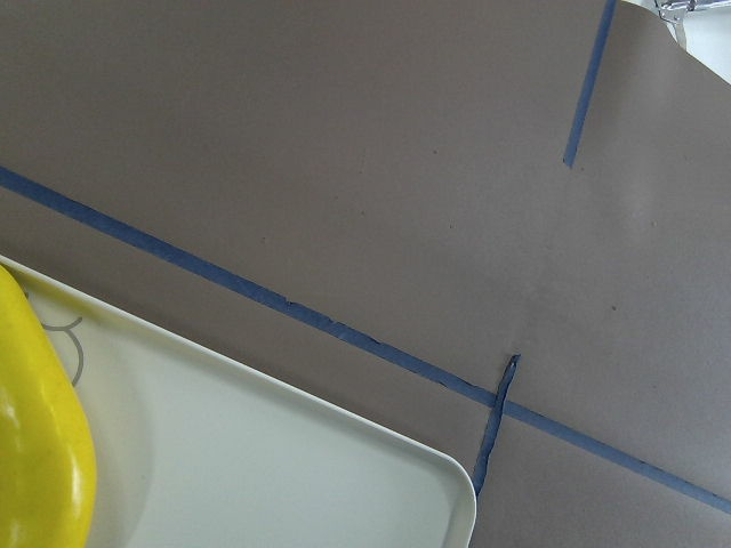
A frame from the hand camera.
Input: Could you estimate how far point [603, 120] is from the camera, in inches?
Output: 18.2in
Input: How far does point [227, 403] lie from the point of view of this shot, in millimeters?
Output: 310mm
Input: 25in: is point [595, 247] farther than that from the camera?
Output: no
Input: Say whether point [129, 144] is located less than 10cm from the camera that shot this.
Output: no
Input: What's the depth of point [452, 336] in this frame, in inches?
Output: 14.7in
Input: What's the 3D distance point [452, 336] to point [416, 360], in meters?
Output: 0.034m
